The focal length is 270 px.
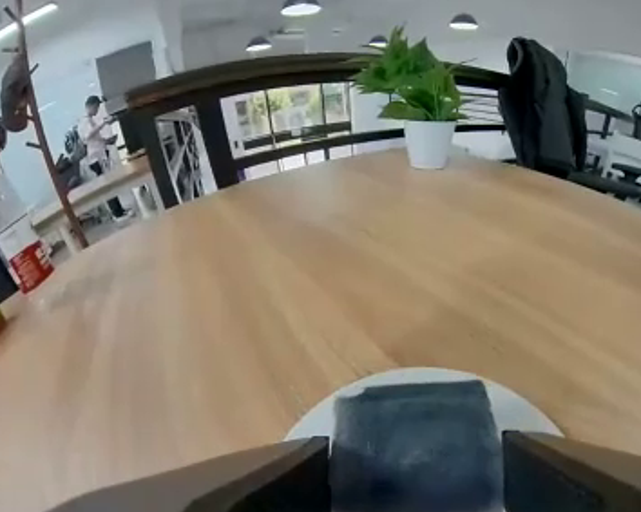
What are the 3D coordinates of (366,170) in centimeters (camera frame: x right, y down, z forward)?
(9.2, -18.6, 59.3)

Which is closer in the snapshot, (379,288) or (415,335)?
(415,335)

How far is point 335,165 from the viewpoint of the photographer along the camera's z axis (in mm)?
672

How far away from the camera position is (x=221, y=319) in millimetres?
256

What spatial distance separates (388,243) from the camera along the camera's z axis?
0.31 m

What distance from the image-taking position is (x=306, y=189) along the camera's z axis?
1.758 feet

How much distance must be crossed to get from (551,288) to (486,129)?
1.13 meters

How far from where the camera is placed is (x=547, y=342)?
14.8 centimetres

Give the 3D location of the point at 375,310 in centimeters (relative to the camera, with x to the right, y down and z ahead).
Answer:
(4.5, 4.5, 22.3)

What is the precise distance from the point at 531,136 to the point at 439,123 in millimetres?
699

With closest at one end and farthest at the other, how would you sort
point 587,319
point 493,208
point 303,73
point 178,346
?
point 587,319
point 178,346
point 493,208
point 303,73

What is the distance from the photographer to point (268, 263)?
0.32 metres

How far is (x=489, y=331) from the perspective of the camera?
0.570ft

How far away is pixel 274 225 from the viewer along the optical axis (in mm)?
412

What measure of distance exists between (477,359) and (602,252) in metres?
0.26

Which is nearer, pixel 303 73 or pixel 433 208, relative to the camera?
pixel 433 208

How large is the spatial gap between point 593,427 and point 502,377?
0.07 m

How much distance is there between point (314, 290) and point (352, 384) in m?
0.11

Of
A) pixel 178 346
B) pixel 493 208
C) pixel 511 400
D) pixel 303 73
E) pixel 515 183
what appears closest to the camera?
pixel 511 400

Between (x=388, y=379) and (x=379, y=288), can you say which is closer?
(x=388, y=379)

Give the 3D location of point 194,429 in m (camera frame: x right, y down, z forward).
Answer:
(-0.091, 0.108, 0.163)

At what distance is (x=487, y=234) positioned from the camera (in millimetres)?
296

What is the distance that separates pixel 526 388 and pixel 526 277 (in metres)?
0.13
